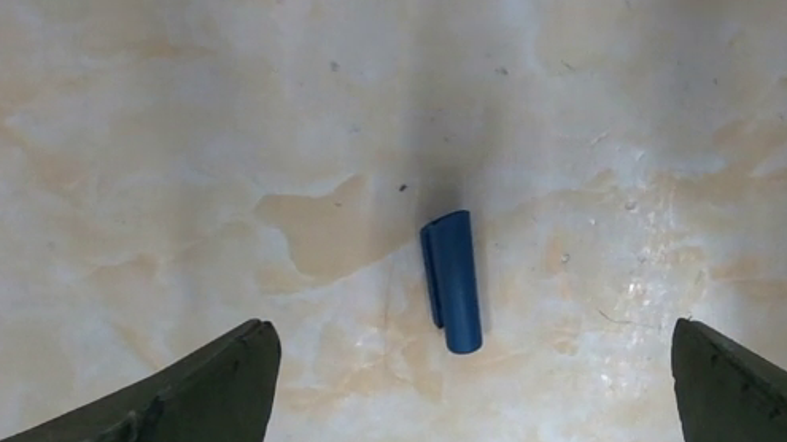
<question>Distance from the end of the fingers to the small blue marker cap, please. (Unit: centimetres) Leave out the unit.</question>
<answer>5.0</answer>
